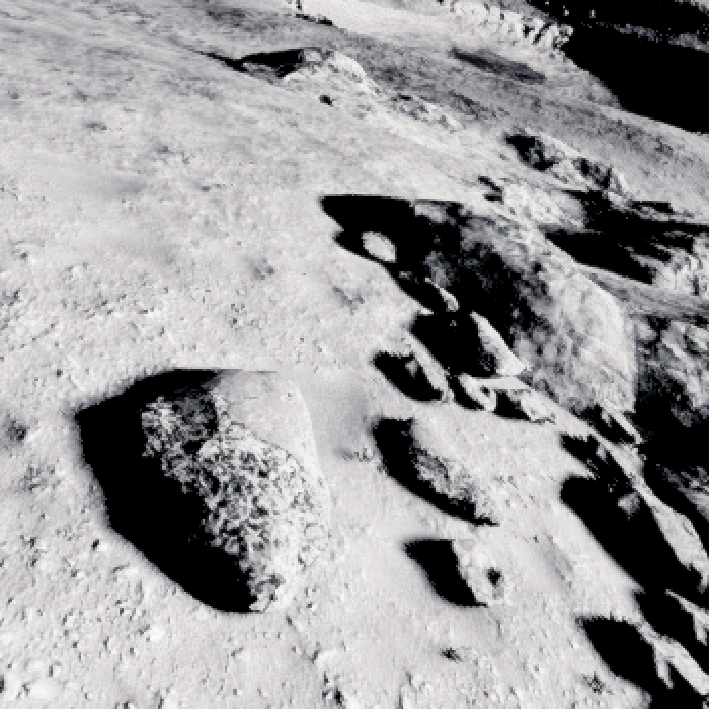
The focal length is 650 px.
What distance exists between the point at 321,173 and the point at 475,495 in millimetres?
9006

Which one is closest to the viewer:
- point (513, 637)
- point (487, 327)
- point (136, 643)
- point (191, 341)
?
point (136, 643)

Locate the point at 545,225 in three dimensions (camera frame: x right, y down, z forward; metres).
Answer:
(6.05, -4.17, 21.56)

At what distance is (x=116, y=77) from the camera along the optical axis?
43.2 ft

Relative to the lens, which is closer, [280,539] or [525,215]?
[280,539]

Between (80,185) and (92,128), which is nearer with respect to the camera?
(80,185)

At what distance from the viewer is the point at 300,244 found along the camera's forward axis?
8559 mm

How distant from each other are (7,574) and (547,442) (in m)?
5.73

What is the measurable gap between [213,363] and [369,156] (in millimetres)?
13732

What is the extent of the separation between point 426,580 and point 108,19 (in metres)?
45.2

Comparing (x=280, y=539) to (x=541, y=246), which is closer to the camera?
(x=280, y=539)

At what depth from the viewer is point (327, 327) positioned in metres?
6.83

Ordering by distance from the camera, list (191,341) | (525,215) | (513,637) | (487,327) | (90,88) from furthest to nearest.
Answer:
(525,215) > (90,88) > (487,327) > (191,341) > (513,637)

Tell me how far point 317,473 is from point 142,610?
160 centimetres

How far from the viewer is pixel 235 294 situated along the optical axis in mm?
6432

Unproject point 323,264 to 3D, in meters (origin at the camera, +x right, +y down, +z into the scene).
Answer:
(-0.43, -1.16, 8.28)

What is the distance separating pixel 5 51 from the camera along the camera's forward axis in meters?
11.3

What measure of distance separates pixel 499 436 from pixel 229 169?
6186 millimetres

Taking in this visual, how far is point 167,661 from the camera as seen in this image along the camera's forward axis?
10.0 ft

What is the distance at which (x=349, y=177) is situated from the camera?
1378cm

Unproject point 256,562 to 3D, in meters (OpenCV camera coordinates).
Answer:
(-0.54, 1.12, 3.49)

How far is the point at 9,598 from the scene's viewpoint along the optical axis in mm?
2896

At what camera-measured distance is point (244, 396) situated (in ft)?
15.0
